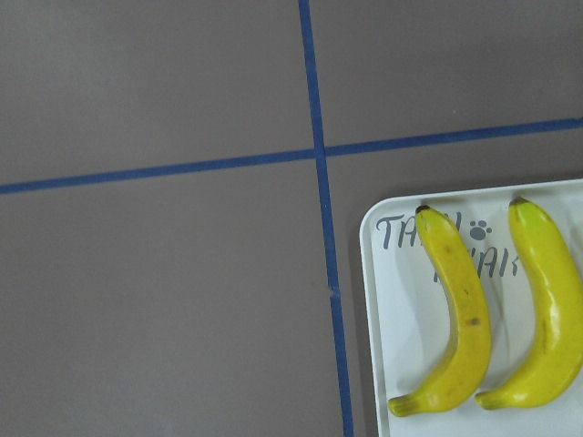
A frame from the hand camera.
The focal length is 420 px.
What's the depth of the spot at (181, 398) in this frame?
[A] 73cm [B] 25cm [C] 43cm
[C] 43cm
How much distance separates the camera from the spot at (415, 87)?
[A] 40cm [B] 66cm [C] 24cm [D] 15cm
[A] 40cm
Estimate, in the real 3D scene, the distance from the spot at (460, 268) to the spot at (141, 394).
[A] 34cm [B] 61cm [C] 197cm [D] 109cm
[A] 34cm
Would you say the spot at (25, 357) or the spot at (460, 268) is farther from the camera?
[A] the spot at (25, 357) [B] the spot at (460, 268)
[A] the spot at (25, 357)
